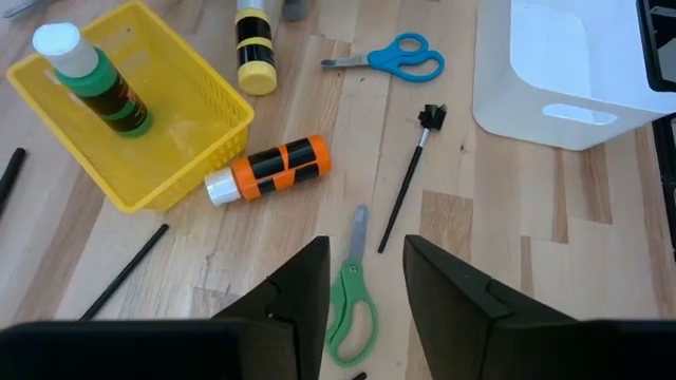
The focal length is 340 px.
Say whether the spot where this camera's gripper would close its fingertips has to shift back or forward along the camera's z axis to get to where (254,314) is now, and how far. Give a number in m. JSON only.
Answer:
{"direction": "back", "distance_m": 0.050}

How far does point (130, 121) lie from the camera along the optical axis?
0.278 meters

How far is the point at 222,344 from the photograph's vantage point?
1.37 inches

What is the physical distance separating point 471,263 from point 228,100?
0.780 feet

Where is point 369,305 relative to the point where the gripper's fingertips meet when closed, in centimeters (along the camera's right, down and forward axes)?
(1.3, 6.9, 15.9)

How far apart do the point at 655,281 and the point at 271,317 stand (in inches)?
14.68

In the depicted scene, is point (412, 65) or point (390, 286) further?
point (412, 65)

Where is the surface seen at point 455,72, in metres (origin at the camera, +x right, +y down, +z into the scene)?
(0.119, -0.124, 0.350)

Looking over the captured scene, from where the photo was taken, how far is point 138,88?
31.3 cm

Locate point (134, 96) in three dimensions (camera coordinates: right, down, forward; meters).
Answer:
(-0.166, -0.078, 0.273)

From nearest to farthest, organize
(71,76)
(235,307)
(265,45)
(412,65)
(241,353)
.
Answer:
(241,353) < (235,307) < (71,76) < (265,45) < (412,65)

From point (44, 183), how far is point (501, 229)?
1.271 feet

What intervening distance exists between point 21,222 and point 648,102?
1.694ft

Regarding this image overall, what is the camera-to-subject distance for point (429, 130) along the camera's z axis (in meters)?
0.322

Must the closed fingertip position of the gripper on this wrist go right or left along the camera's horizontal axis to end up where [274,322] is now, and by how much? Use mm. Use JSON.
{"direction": "left", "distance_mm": 21}

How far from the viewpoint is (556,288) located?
28.4 centimetres

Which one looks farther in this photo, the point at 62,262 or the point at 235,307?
the point at 62,262

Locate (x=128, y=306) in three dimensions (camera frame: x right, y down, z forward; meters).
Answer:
(-0.159, 0.085, 0.254)

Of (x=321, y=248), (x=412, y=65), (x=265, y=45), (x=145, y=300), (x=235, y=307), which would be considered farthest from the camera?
(x=412, y=65)

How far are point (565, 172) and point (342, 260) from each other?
0.228 m

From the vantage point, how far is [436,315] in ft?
0.260

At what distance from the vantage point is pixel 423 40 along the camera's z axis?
35.2cm

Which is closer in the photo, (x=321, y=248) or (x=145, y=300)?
(x=321, y=248)

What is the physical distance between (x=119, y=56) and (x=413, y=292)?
32.5 cm

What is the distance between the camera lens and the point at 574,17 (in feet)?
1.257

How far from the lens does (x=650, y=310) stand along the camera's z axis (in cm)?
28.4

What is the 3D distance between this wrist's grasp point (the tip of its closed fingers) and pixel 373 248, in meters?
0.177
